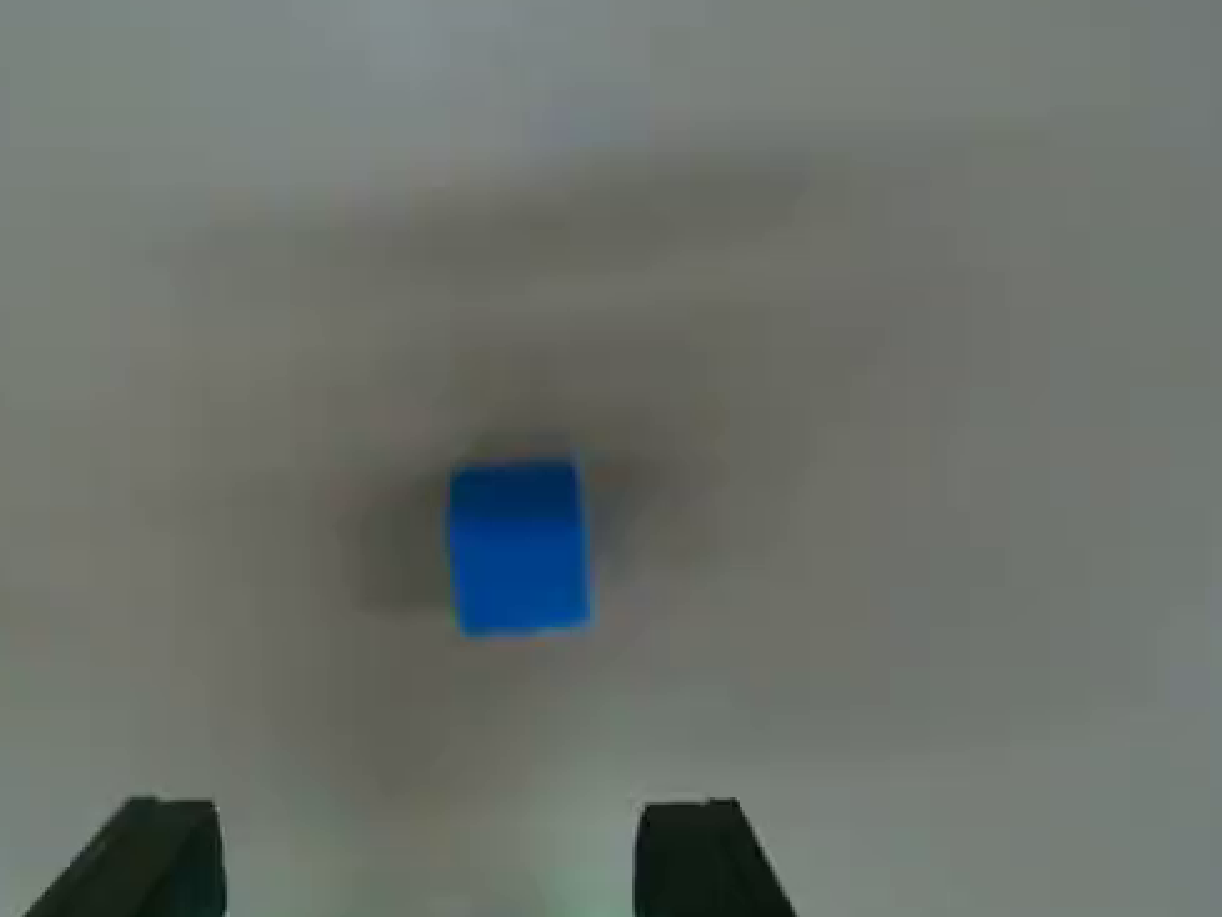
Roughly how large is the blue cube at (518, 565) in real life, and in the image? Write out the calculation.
True size ≈ 6.5 cm
Opposite edges: (510, 465), (524, 632)
Size in the image = √((524 − 510)² + (632 − 465)²) = 168 px
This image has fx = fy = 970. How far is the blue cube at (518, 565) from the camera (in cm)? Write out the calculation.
Depth = focal length × true size / size in the image = 970 × 6.5 / 168 = 37.5 cm
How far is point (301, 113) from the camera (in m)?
0.32
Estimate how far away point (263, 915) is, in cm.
51.0
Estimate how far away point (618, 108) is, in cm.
32.4
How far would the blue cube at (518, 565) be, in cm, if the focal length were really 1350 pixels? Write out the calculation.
Depth = focal length × true size / size in the image = 1350 × 6.5 / 168 = 52.2 cm
